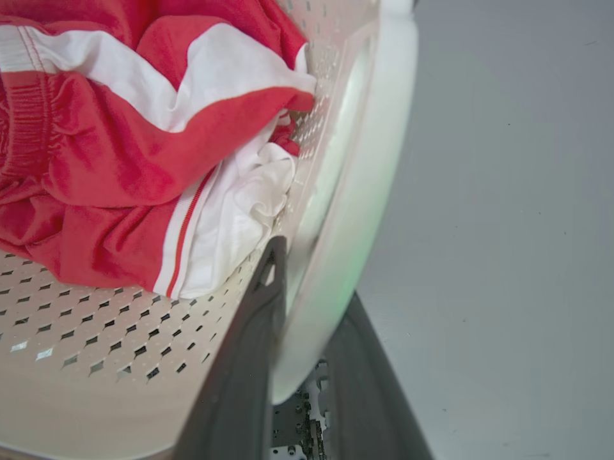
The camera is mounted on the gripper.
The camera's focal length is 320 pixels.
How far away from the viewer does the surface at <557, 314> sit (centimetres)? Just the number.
41.4

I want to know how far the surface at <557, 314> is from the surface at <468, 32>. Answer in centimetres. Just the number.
37.7

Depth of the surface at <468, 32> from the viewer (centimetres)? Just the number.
39.2

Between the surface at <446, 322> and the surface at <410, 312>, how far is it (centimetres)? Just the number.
4.5

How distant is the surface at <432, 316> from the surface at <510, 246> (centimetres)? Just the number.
14.3

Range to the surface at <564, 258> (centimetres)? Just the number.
42.8

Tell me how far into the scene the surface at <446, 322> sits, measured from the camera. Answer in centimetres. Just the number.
39.3

